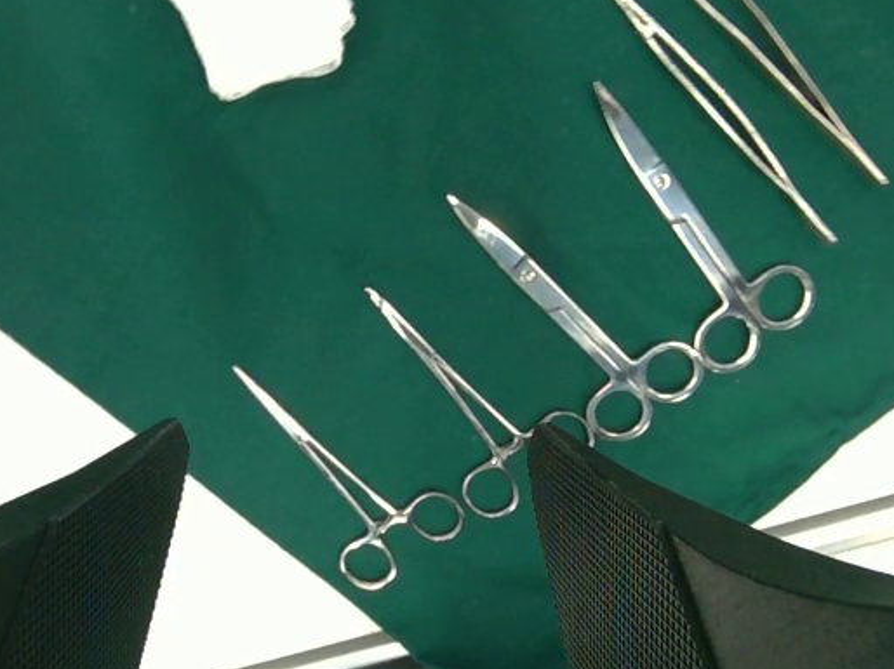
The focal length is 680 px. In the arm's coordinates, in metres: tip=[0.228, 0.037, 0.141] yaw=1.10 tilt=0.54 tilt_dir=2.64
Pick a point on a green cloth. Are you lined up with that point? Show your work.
Green cloth: pixel (4, 103)
Going straight down, the gripper lands at: (352, 294)
Gap right in the picture ≈ -0.127 m
Gap up in the picture ≈ 0.072 m
Picture right, in the arm's axes = (cos(yaw), sin(yaw)) = (cos(1.10), sin(1.10)) = (0.454, 0.891)
Picture up, in the arm's axes = (-sin(yaw), cos(yaw)) = (-0.891, 0.454)
Move = gap right × picture right + gap up × picture up = -0.127 × (0.454, 0.891) + 0.072 × (-0.891, 0.454) = (-0.122, -0.080) m
Target = tip + move = (0.228, 0.037) + (-0.122, -0.080) = (0.106, -0.043) m
Length of the move = √((-0.122)² + (-0.080)²) = 0.146 m
Lined up (within 0.02 m)? 0.146 ≥ 0.02, so no
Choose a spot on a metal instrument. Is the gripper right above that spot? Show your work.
Metal instrument: pixel (625, 372)
Going straight down, the gripper lands at: (352, 294)
Gap right in the picture ≈ 0.117 m
Gap up in the picture ≈ -0.034 m
Picture right, in the arm's axes = (cos(yaw), sin(yaw)) = (cos(1.10), sin(1.10)) = (0.454, 0.891)
Picture up, in the arm's axes = (-sin(yaw), cos(yaw)) = (-0.891, 0.454)
Move = gap right × picture right + gap up × picture up = 0.117 × (0.454, 0.891) + (-0.034) × (-0.891, 0.454) = (0.083, 0.089) m
Target = tip + move = (0.228, 0.037) + (0.083, 0.089) = (0.311, 0.126) m
Length of the move = √(0.083² + 0.089²) = 0.122 m
Lined up (within 0.02 m)? 0.122 ≥ 0.02, so no
